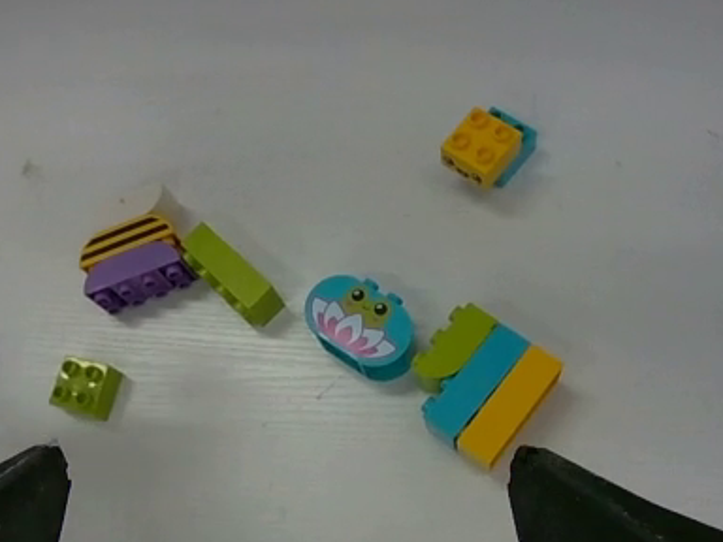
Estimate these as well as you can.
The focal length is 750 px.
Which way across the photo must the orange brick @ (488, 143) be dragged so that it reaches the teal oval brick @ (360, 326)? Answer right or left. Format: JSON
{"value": "left"}
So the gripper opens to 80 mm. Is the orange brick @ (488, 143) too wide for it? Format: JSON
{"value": false}
